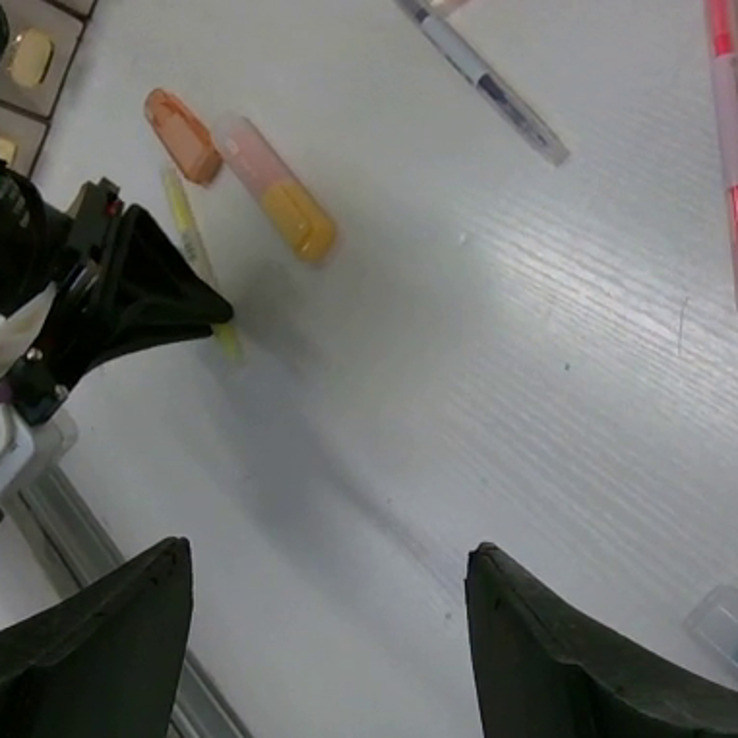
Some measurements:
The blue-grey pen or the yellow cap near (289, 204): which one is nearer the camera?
The blue-grey pen

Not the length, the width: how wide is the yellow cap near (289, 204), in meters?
About 0.025 m

